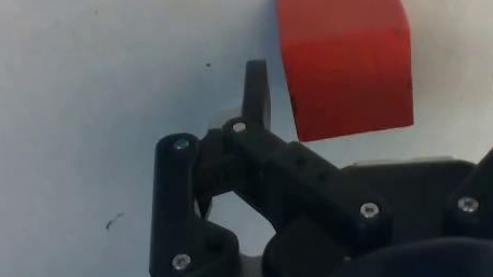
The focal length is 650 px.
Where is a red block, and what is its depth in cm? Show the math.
Location: (344, 28)
Endpoints: (284, 63), (409, 44)
Span in pixels = √((409 − 284)² + (63 − 44)²) = 126 px
Actual span ≈ 4.7 cm
Depth = focal length × actual span ÷ span in pixels = 650 × 4.7 ÷ 126 = 24.2 cm
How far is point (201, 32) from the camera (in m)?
0.295
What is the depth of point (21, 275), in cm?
39.3
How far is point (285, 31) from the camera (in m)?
0.252
